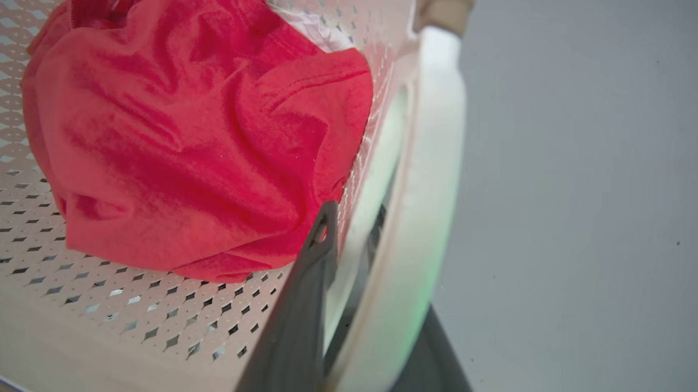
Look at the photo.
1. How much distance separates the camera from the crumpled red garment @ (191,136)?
roughly 19.5 cm
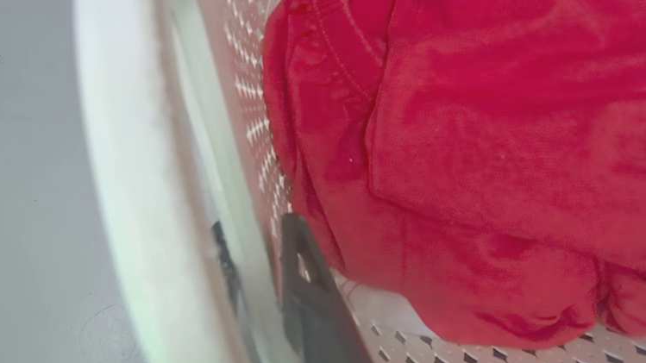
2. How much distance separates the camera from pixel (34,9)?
roughly 36.1 cm
